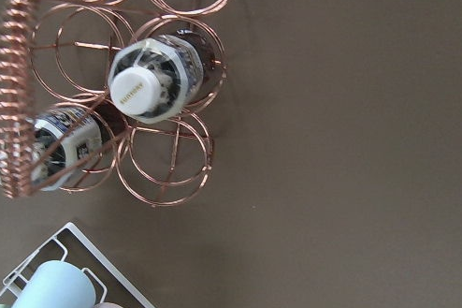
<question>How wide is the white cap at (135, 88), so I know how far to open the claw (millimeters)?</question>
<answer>approximately 36mm</answer>
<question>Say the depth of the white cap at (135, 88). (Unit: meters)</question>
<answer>approximately 0.310m</answer>
